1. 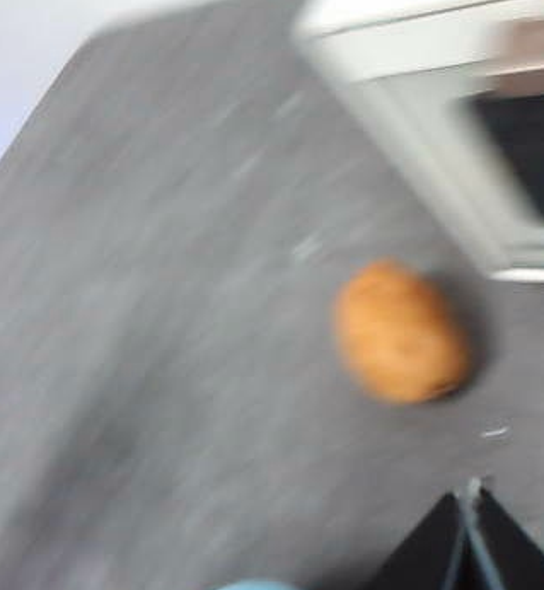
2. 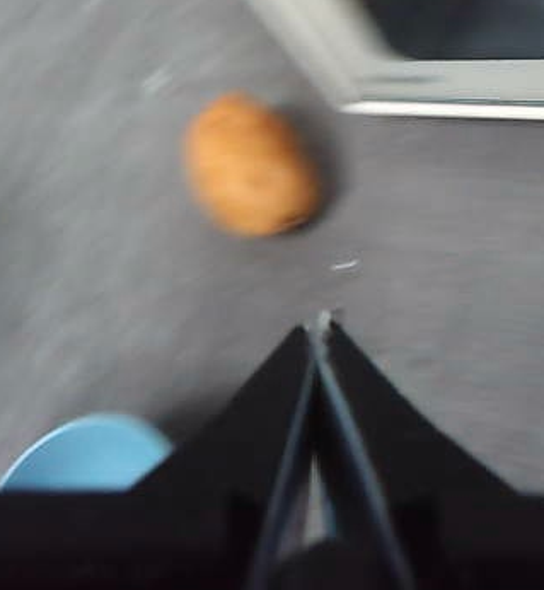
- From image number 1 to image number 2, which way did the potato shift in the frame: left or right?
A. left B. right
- A
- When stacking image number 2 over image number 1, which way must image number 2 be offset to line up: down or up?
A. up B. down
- B
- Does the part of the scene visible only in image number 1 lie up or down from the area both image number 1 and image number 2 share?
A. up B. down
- A
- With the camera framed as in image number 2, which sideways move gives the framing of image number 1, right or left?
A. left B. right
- A
